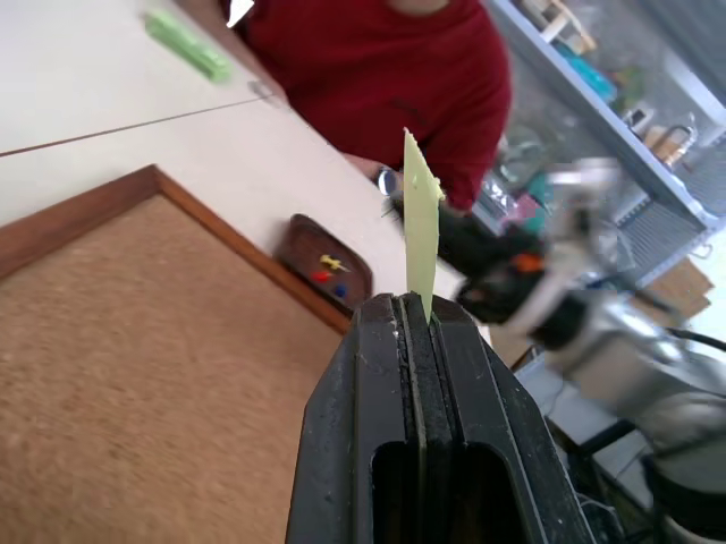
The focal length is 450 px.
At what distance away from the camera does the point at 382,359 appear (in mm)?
68

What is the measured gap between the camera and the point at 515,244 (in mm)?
272

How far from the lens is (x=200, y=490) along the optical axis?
6.45 inches

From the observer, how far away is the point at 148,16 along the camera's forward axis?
0.501 meters

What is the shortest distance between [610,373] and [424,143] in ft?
1.937

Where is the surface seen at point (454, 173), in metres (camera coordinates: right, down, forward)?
(0.161, -0.179, 0.790)

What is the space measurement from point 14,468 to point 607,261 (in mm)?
280

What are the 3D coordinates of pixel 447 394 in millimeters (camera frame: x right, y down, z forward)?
(12, 17, 65)

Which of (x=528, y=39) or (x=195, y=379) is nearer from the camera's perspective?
(x=195, y=379)

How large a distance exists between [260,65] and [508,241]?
2.031ft

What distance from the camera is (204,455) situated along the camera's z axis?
0.575 ft

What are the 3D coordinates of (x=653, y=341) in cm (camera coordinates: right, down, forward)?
(17.0, 3.9, 25.9)

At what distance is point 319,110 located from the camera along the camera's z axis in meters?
0.730

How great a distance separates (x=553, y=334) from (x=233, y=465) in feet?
0.656

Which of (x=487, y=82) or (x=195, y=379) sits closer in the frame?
(x=195, y=379)

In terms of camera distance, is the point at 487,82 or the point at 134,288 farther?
the point at 487,82

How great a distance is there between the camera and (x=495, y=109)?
74.8 centimetres

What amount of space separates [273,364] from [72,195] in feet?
0.445

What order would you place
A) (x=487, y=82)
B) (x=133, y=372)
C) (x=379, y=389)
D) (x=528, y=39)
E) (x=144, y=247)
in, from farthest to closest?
(x=528, y=39)
(x=487, y=82)
(x=144, y=247)
(x=133, y=372)
(x=379, y=389)

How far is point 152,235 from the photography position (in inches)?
9.52

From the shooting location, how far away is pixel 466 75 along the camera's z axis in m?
0.714

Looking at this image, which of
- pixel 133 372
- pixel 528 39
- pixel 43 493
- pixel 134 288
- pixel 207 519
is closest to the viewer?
pixel 43 493
